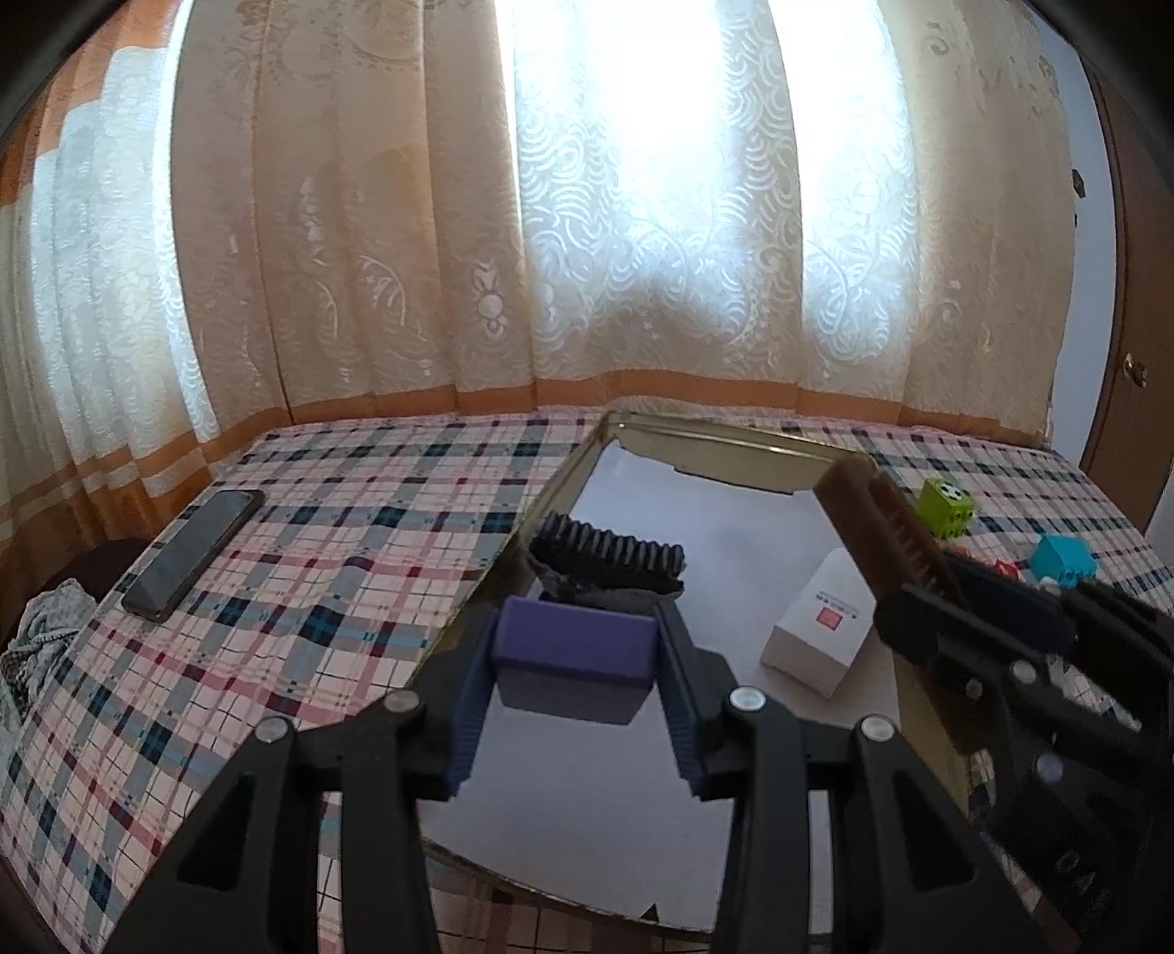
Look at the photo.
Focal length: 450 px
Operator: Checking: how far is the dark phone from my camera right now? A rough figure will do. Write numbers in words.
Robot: Eleven inches
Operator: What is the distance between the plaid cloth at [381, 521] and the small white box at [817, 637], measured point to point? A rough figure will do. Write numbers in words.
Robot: Eleven inches
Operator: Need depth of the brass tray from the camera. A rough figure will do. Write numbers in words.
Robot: Twelve inches
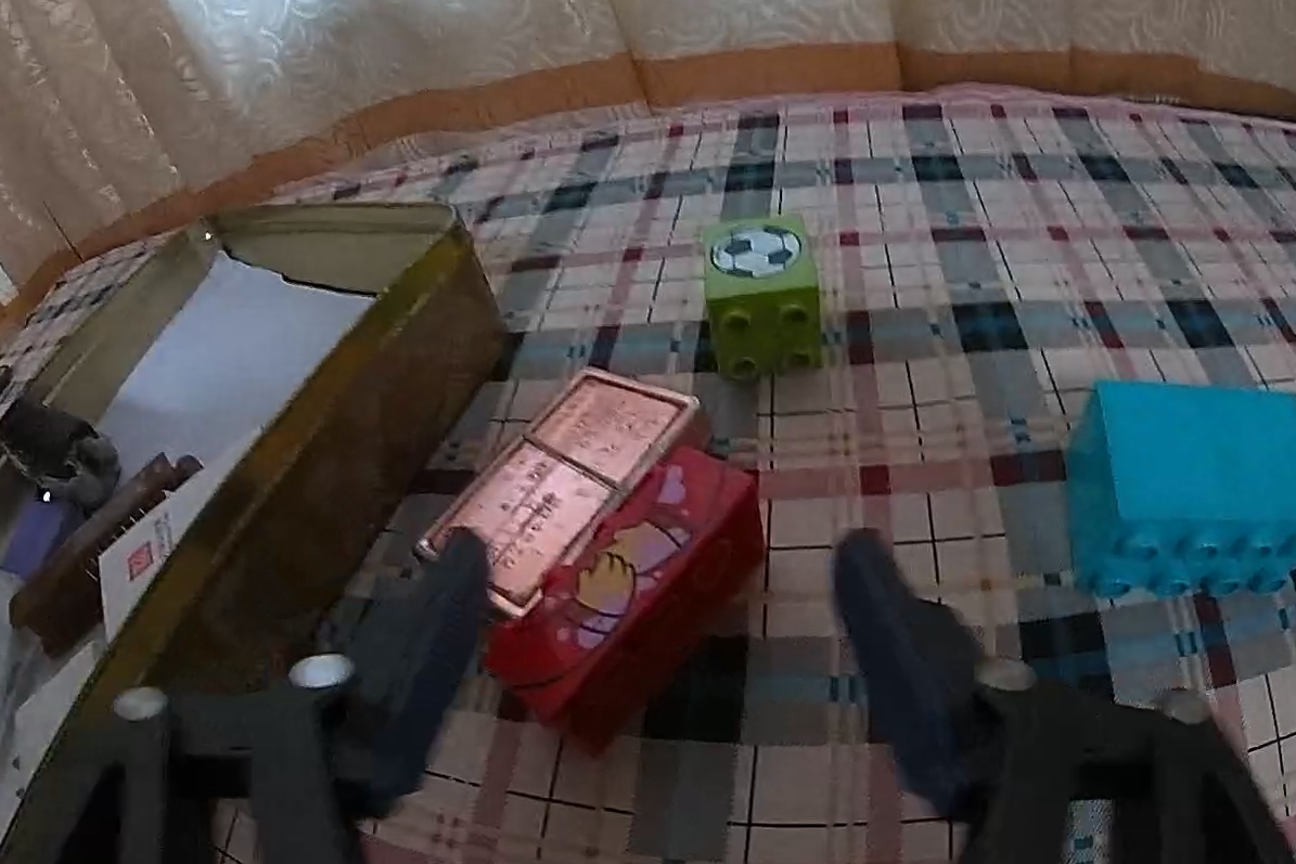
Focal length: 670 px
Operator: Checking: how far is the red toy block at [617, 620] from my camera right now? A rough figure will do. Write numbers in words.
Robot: Five inches
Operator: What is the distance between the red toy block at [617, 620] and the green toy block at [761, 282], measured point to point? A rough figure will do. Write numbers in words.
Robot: Four inches
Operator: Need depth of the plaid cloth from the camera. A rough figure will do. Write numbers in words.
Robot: Nine inches
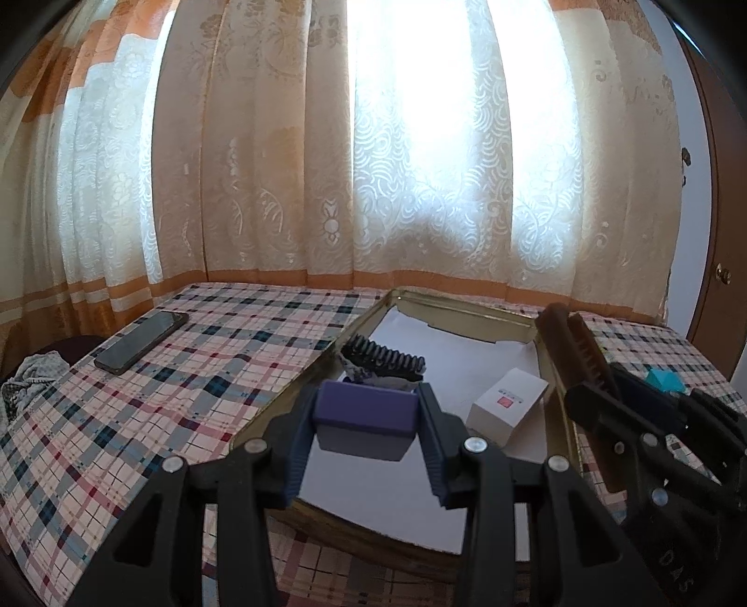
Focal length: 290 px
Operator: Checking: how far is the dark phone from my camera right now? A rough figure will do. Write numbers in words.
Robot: Thirteen inches
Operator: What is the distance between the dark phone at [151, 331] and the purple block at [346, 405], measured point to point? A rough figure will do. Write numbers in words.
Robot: Fifteen inches
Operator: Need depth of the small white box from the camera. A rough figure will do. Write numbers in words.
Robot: Seven inches
